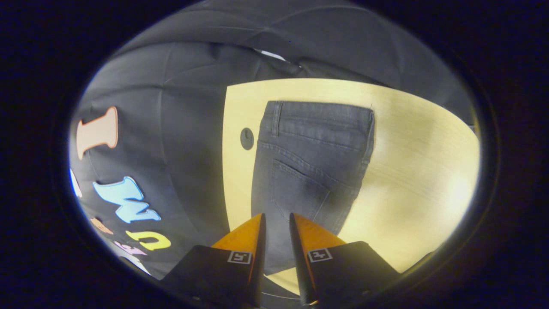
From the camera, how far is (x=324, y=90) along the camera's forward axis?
0.164 meters

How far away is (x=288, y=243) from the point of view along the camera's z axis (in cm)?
24.8

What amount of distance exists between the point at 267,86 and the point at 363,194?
27.1cm

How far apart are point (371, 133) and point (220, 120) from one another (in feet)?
1.571

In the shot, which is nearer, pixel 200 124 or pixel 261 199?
pixel 261 199

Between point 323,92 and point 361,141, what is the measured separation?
0.322 ft

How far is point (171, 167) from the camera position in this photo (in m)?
0.422

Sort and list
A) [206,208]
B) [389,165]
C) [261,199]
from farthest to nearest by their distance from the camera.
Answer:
[206,208]
[261,199]
[389,165]

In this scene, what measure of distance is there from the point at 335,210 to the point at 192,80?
23.13 inches

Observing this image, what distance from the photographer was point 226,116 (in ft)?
1.306

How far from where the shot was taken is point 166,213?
0.446 metres

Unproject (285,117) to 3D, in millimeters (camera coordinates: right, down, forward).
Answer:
(16, -68, 195)

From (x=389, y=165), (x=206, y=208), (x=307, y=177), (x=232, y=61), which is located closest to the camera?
(x=389, y=165)

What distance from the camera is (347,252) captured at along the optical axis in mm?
54

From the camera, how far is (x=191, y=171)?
0.472 metres

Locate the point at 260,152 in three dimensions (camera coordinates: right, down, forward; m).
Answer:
(-0.029, -0.011, 0.261)

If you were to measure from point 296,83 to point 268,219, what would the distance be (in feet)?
1.041

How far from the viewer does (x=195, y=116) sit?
0.417 m

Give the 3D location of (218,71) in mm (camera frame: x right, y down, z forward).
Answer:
(-221, -381, 400)

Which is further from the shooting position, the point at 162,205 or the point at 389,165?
the point at 162,205

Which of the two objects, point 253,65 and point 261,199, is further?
point 253,65

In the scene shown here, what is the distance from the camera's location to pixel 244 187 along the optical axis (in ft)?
1.266

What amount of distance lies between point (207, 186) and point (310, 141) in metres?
0.511
